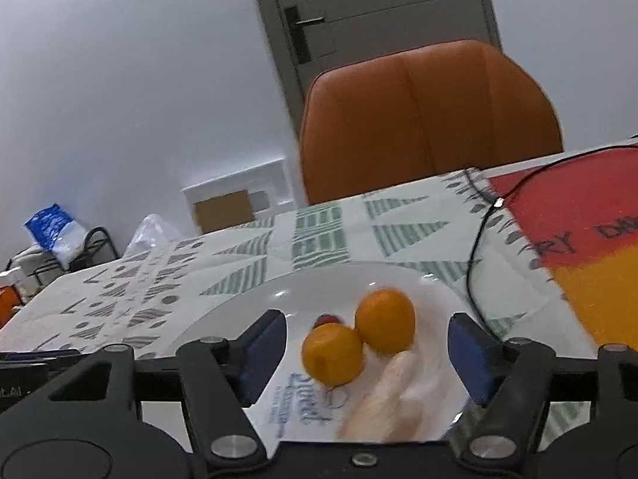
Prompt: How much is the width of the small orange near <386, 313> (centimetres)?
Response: 3.6 centimetres

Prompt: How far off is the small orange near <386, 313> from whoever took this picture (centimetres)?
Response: 25.6 centimetres

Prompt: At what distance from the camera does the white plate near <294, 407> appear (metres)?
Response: 0.248 metres

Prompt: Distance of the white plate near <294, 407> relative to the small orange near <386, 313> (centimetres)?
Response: 8.1 centimetres

